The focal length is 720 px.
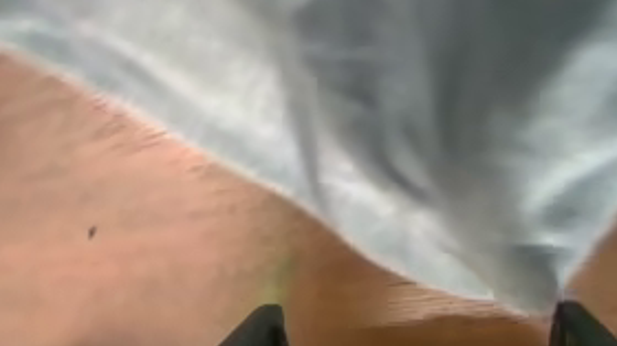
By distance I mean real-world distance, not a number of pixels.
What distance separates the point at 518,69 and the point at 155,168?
0.092 m

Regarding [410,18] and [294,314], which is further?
[294,314]

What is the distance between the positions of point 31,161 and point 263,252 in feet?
0.192

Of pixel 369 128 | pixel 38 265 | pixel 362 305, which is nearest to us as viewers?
pixel 369 128

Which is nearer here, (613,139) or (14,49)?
(613,139)

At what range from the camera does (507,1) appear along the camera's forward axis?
0.108 metres

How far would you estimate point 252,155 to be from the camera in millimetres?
157

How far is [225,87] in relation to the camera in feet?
0.467

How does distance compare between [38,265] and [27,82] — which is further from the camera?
[38,265]

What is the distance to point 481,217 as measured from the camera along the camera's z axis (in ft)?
0.444

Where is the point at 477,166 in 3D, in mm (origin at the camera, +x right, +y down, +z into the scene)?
(31, -1, 128)

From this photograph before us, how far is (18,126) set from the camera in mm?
173

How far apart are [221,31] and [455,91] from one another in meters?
0.044

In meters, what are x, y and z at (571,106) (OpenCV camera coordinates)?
(0.043, -0.011, 0.112)

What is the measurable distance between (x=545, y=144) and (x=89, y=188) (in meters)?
0.114

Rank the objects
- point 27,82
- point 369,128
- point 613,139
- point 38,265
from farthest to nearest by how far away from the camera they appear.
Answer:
point 38,265 > point 27,82 > point 369,128 > point 613,139

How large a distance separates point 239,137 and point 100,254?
0.074 meters

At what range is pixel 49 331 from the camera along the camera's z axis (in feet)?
0.838

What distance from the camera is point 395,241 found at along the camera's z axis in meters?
0.156

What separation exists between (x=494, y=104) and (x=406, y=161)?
2.5 cm

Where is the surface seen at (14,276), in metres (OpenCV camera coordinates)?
(-0.084, 0.029, 0.230)

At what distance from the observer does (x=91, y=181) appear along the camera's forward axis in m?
0.182

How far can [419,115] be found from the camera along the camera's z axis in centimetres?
13.0
